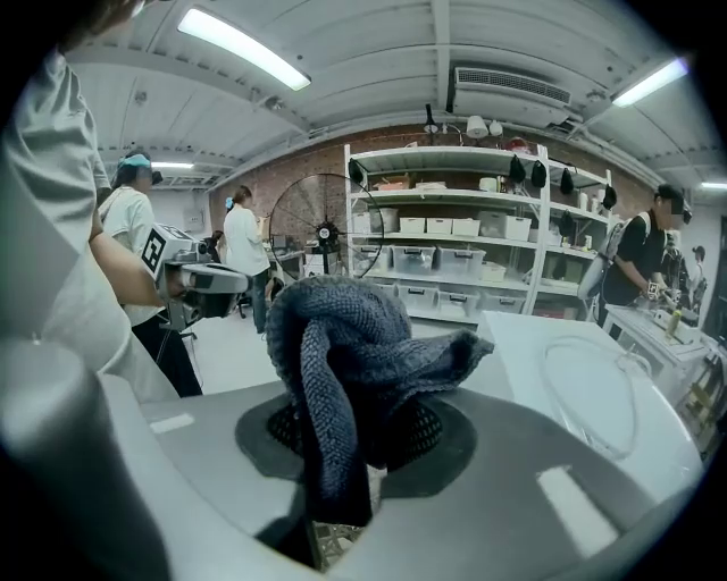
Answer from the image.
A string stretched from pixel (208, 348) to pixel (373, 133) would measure 3.37 meters.
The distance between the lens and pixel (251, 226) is 1.43 meters.
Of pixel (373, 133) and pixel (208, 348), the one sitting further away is pixel (373, 133).
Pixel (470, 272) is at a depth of 1.54 meters.
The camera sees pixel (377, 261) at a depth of 1.82 meters.
